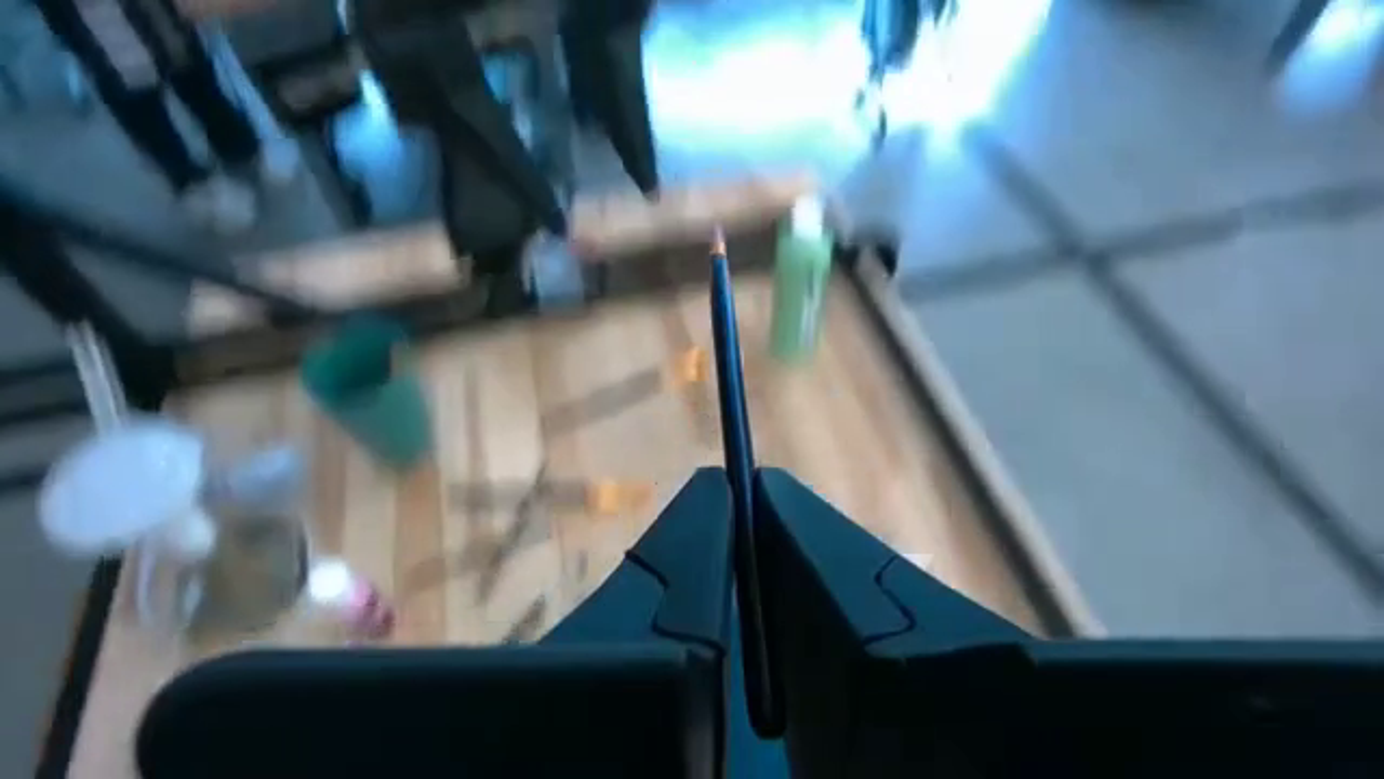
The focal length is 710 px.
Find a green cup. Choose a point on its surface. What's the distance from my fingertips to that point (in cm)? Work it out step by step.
Where the fingertips would meet: at (757, 502), depth ≈ 10.9 cm
Green cup: at (381, 425), depth ≈ 59.6 cm
Ahead = object depth - fingertip depth = 59.6 - 10.9 = 48.7 cm
Right of the fingertips ≈ -27.1 cm
Down from the fingertips ≈ 1.8 cm
Straight-line distance = sqrt(ahead^2 + right^2 + down^2) = sqrt(48.7^2 + (-27.1)^2 + 1.8^2) = 55.8 cm
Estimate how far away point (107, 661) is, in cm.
55.2
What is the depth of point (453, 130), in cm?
28.2
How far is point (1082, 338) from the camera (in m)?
1.872
